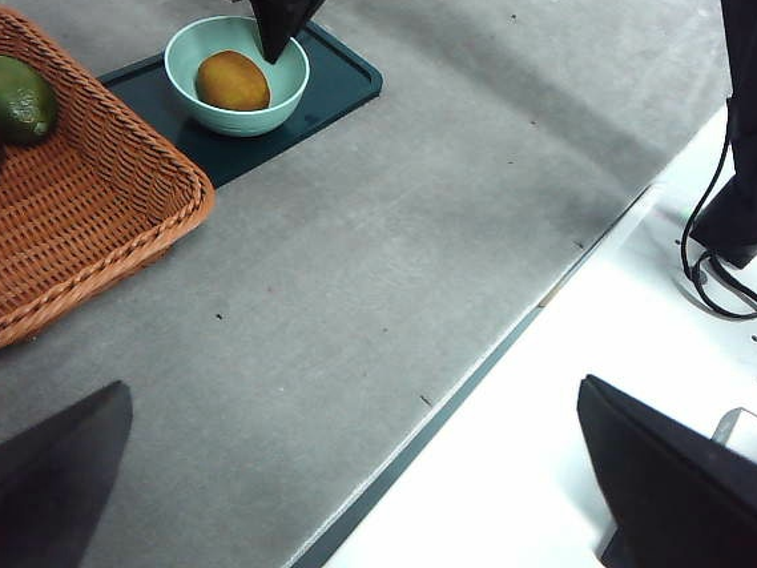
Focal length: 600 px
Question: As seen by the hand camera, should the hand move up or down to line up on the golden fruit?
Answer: Up

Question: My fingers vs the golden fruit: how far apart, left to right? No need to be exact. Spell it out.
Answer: Eleven centimetres to the left

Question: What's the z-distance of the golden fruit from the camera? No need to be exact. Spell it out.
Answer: Fifty-one centimetres

